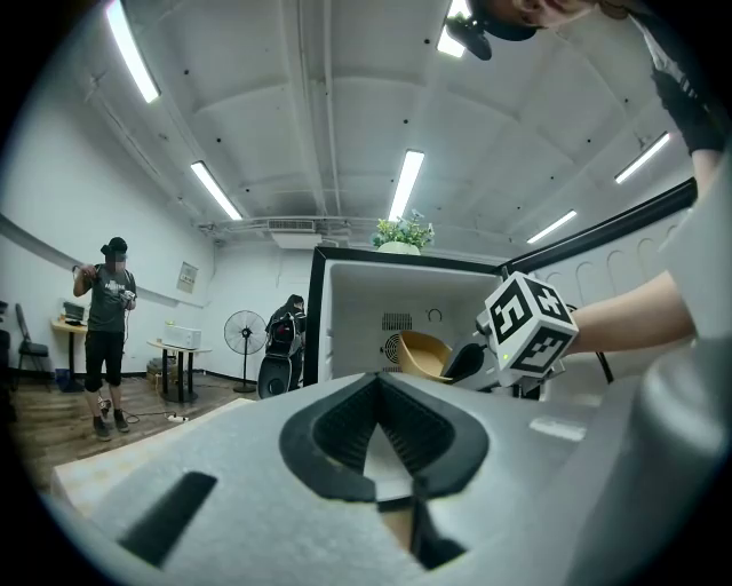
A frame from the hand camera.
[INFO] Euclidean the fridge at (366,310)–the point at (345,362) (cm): 15
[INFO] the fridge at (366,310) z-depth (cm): 47
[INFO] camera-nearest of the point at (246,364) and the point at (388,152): point at (388,152)
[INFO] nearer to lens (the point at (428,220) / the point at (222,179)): point at (222,179)
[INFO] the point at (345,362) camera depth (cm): 43
